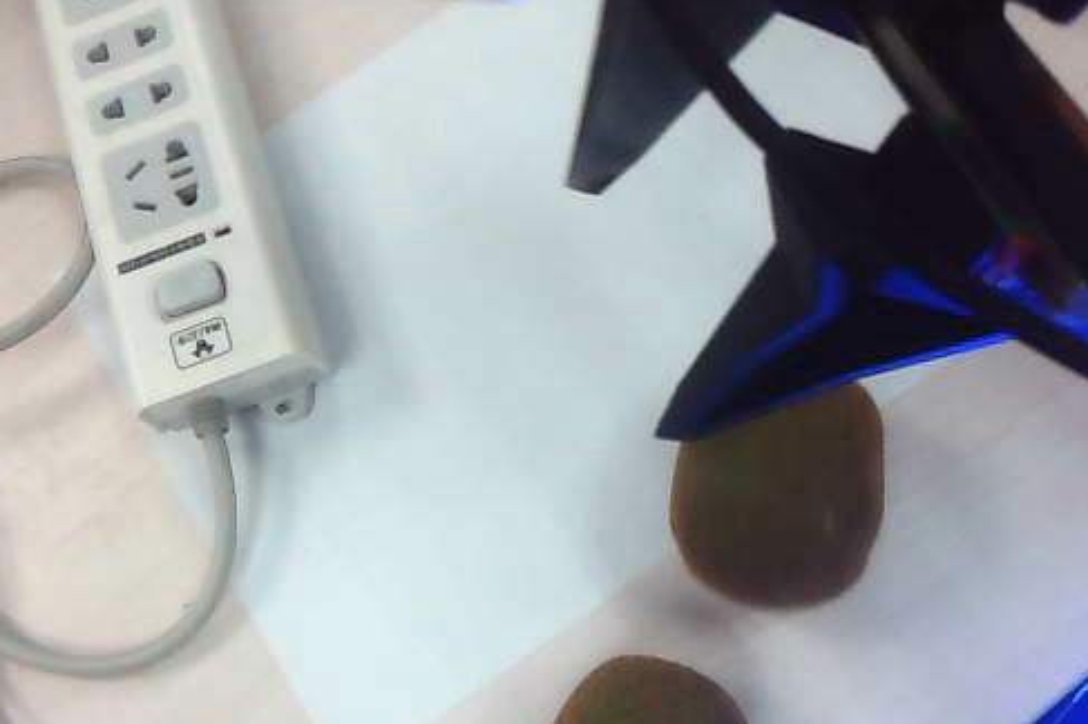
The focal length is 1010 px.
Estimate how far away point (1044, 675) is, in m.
0.293
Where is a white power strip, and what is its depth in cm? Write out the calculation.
Location: (213, 316)
Edge pixels: (85, 209), (264, 160)
Apparent size = √((264 - 85)² + (209 - 160)²) = 186 px
True size ≈ 5.8 cm
Distance = focal length · true size / apparent size = 1010 · 5.8 / 186 = 31.5 cm
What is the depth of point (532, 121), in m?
0.354
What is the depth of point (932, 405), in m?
0.314
